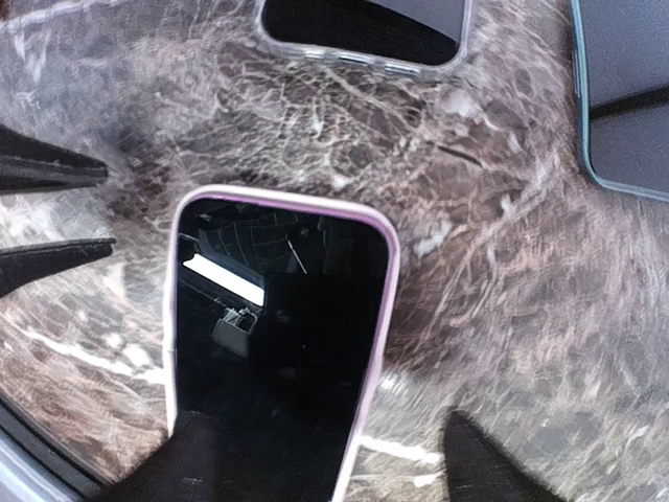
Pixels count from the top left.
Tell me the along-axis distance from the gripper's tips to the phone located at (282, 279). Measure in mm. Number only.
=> 36
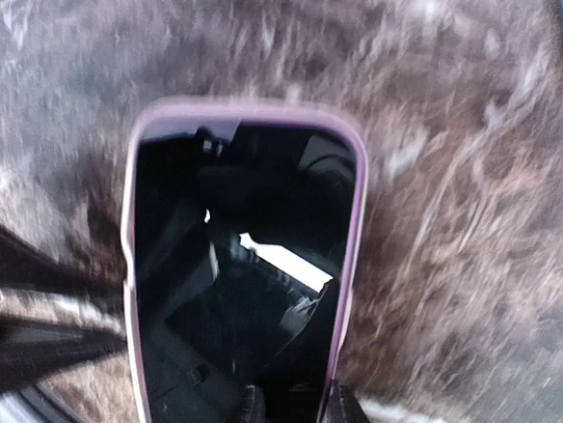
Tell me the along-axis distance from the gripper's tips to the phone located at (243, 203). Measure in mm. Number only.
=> 32
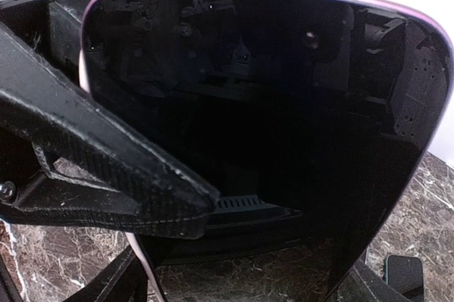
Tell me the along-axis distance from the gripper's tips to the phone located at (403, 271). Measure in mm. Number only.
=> 104
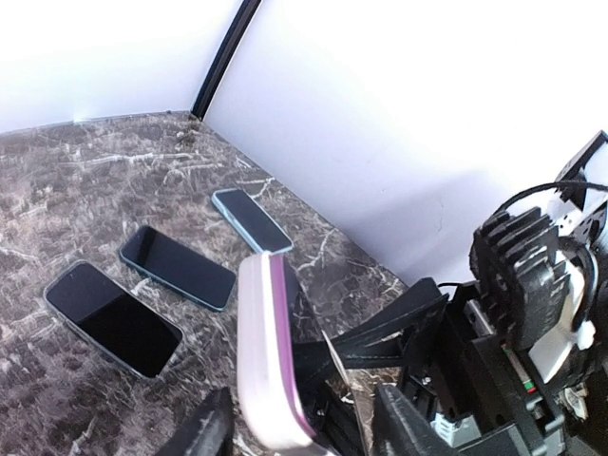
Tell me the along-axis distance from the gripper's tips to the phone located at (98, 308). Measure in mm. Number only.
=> 162
